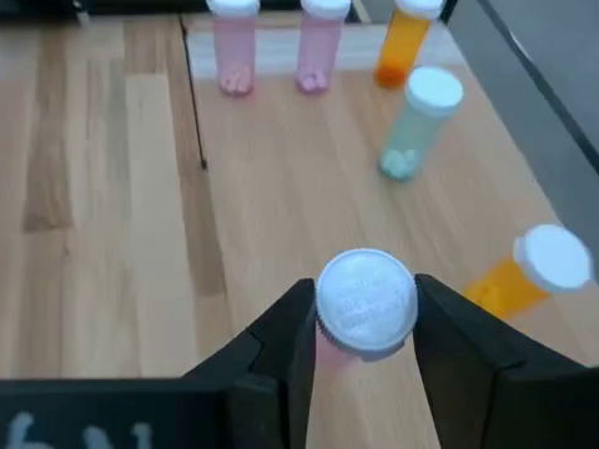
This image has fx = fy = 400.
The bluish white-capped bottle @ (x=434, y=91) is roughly 22 mm across.
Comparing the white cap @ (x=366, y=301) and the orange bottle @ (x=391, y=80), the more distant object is the orange bottle.
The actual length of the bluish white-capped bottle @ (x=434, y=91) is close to 64 mm.
